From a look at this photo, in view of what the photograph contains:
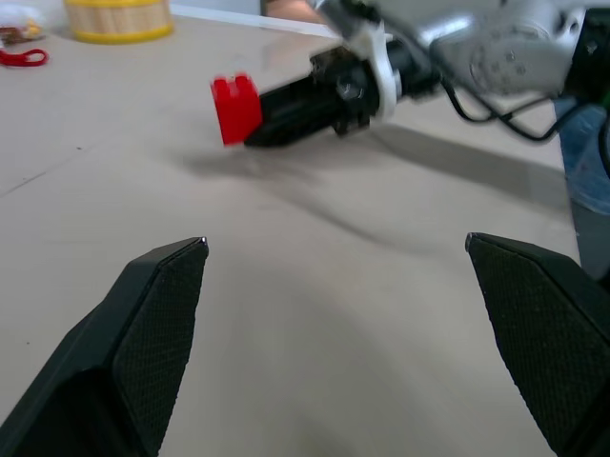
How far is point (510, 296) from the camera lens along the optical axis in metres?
0.082

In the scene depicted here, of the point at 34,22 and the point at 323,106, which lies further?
the point at 34,22

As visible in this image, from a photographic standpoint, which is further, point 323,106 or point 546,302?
point 323,106

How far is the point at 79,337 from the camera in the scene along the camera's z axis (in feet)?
0.198

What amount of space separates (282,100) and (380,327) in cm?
18.0

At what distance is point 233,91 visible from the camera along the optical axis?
0.269 meters

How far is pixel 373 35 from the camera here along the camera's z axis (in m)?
0.252

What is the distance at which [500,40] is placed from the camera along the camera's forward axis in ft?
0.846

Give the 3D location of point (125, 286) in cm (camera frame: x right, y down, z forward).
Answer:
(-3.4, 1.1, 7.0)

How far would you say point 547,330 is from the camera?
69 mm

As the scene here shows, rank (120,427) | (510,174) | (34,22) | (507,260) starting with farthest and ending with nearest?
(34,22) → (510,174) → (507,260) → (120,427)

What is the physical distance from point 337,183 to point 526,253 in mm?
225

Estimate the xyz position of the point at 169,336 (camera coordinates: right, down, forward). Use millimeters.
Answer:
(-27, 21, 74)

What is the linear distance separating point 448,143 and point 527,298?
307 mm

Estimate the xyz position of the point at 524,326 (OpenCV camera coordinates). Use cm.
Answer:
(4.5, 2.0, 7.6)

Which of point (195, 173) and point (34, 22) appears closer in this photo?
point (195, 173)

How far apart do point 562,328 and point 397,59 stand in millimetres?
257

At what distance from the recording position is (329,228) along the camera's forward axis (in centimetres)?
25.5

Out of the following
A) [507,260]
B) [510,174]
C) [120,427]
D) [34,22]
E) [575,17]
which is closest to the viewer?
[120,427]

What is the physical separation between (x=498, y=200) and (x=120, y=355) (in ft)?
0.972

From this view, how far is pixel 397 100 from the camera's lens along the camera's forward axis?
11.49 inches

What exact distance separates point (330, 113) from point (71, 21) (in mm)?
512

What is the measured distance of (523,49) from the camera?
0.255 m
